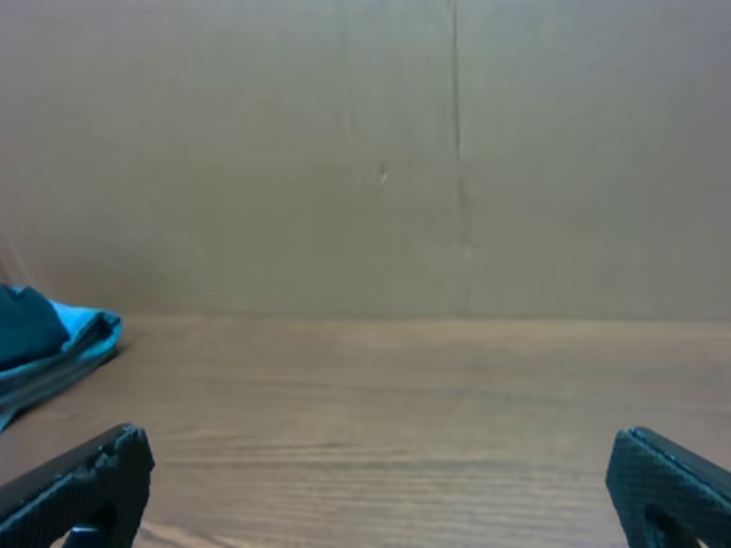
- the depth at pixel (69, 474) in centimetres? A rough figure will do. Format: JSON
- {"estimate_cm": 7}
- What's the z-distance of pixel (49, 288) from the camera in centimetres? A rough figure will do. Format: JSON
- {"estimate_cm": 93}
- Is pixel (174, 110) nearer than 30 cm to the camera or not? Format: JSON
- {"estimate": false}
- How far does pixel (160, 99) lie from the point of view of this shot in centimetres? A rough figure will do. Format: JSON
- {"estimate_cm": 70}
- please estimate depth for pixel (273, 108)
(Unit: centimetres) A rough figure will do. Format: JSON
- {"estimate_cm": 65}
- What is the depth value of pixel (632, 395) in centimetres? A rough figure will do. Format: JSON
- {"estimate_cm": 49}
